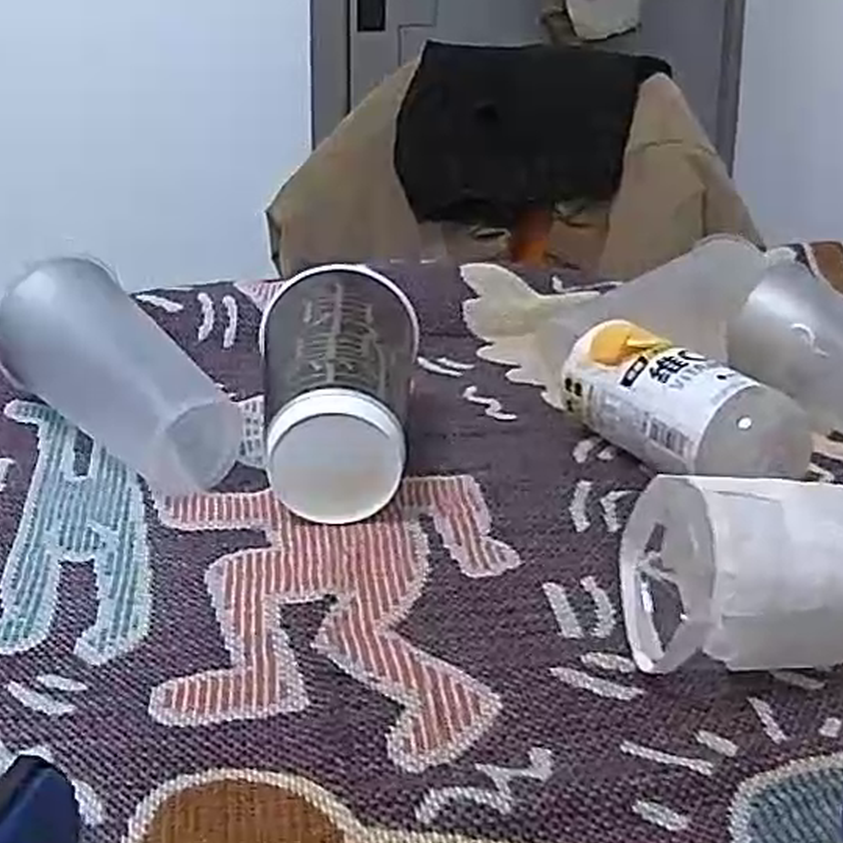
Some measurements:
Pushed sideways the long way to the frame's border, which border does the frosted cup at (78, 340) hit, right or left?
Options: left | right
right
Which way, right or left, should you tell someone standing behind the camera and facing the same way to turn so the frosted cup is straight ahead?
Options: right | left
left
